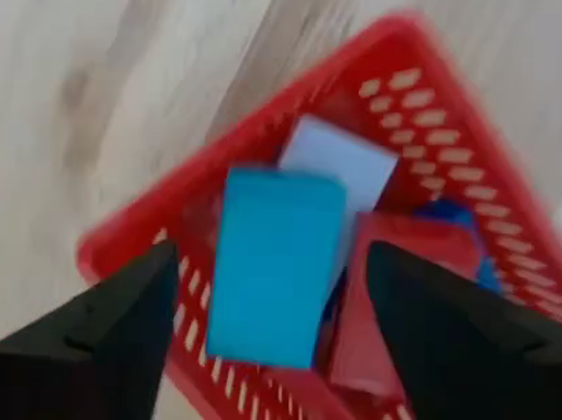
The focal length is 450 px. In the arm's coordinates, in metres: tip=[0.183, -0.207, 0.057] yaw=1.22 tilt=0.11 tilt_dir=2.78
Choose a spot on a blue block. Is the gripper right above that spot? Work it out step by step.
Blue block: pixel (275, 262)
Going straight down, the gripper lands at: (266, 229)
Error right in the image ≈ 0.002 m
Error up in the image ≈ -0.010 m
Image right, in the arm's axes = (cos(yaw), sin(yaw)) = (cos(1.22), sin(1.22)) = (0.344, 0.939)
Image up, in the arm's axes = (-sin(yaw), cos(yaw)) = (-0.939, 0.344)
Move = error right × image right + error up × image up = 0.002 × (0.344, 0.939) + (-0.010) × (-0.939, 0.344) = (0.010, -0.002) m
New position = tip + move = (0.183, -0.207) + (0.010, -0.002) = (0.193, -0.209) m
Length of the move = √(0.010² + (-0.002)²) = 0.010 m
Lined up (within 0.02 m)? 0.010 < 0.02, so yes
